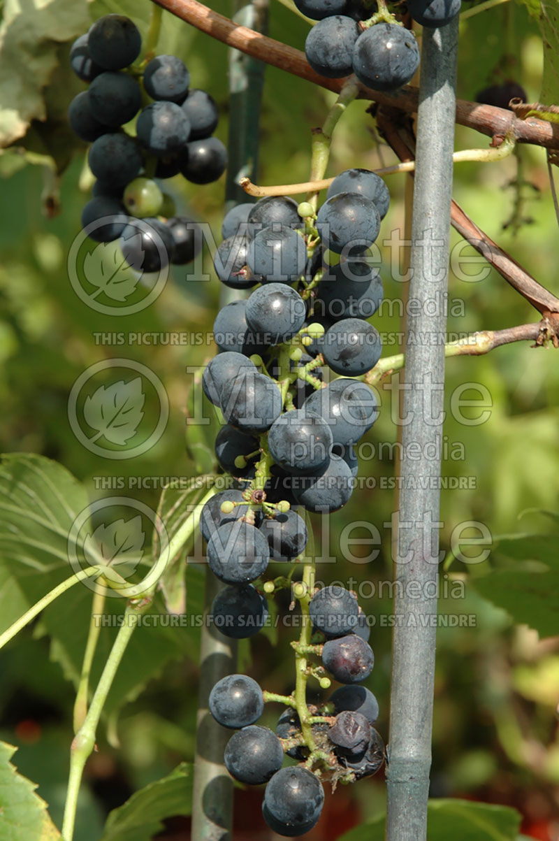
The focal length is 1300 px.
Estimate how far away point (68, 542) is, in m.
0.431
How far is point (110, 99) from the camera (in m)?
0.376
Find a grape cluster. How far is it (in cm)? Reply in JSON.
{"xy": [296, 467], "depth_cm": 29.1}
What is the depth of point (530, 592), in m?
0.416
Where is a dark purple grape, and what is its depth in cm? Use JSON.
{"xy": [346, 409], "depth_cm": 30.3}
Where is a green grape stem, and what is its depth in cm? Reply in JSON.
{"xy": [327, 136], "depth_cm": 31.3}
